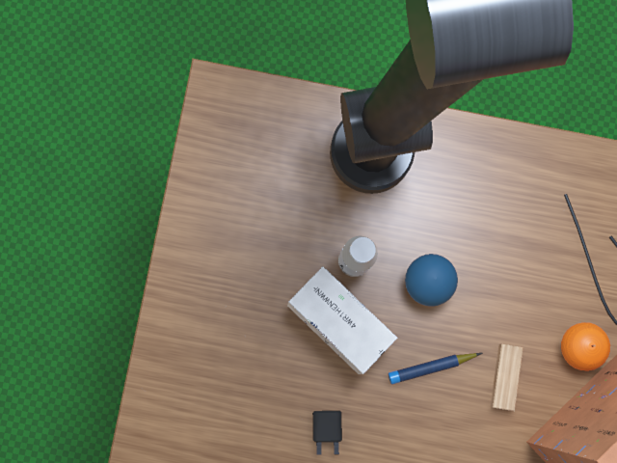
How far is the block located at (506,377) from me, looking through this camera? It's 137 cm away.
Estimate depth: the box located at (341,321). Somewhere near 131 cm.
Which has the larger depth value, point (434,112) or the bottle located at (358,256)? Probably the bottle located at (358,256).
Give the depth of point (553,52) relative to the camera. Maybe 69 cm.
If I'm looking through this camera, how far away is the ball located at (431,280)? I'd say 133 cm.
